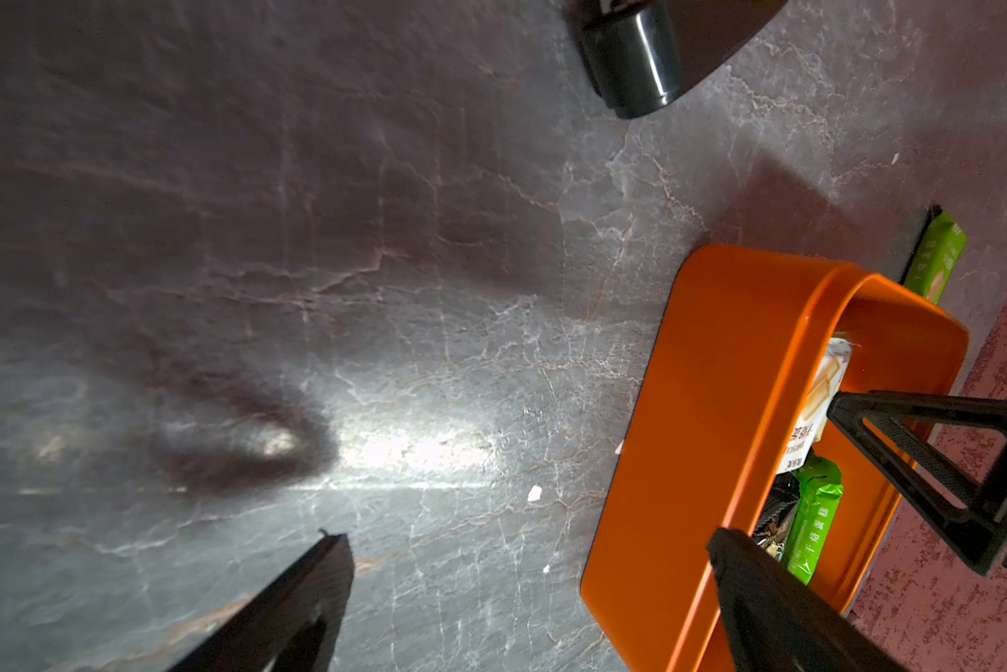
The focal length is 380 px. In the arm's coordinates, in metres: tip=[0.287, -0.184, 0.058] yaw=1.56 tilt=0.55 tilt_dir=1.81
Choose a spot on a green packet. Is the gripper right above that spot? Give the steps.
Green packet: pixel (820, 473)
Where the gripper would land: (463, 447)
Offset right in the picture ≈ 0.218 m
Offset up in the picture ≈ -0.077 m
Picture right, in the arm's axes = (cos(yaw), sin(yaw)) = (cos(1.56), sin(1.56)) = (0.011, 1.000)
Picture up, in the arm's axes = (-sin(yaw), cos(yaw)) = (-1.000, 0.011)
Move = offset right × picture right + offset up × picture up = 0.218 × (0.011, 1.000) + (-0.077) × (-1.000, 0.011) = (0.079, 0.217) m
New position = tip + move = (0.287, -0.184) + (0.079, 0.217) = (0.366, 0.033) m
Length of the move = √(0.079² + 0.217²) = 0.231 m
Lined up (within 0.02 m)? 0.231 ≥ 0.02, so no
